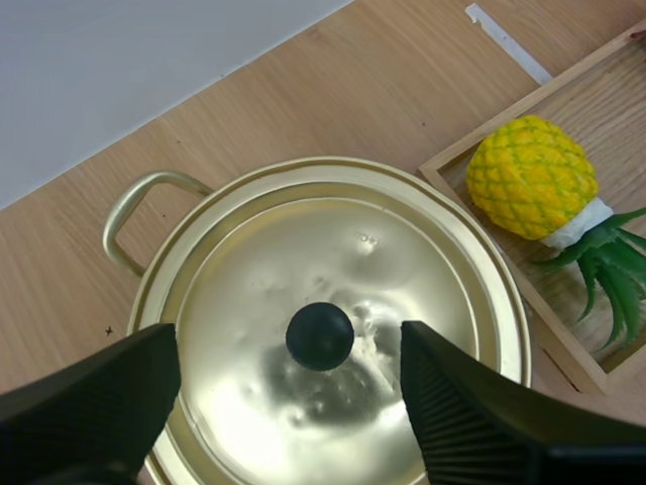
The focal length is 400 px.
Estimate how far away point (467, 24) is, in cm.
29.9
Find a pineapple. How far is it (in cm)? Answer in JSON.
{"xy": [530, 176], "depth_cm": 19.5}
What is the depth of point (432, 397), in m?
0.088
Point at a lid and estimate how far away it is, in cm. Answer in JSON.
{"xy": [353, 234], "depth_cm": 18.4}
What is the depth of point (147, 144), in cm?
27.9
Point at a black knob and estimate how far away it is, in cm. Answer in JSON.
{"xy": [319, 337], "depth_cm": 14.1}
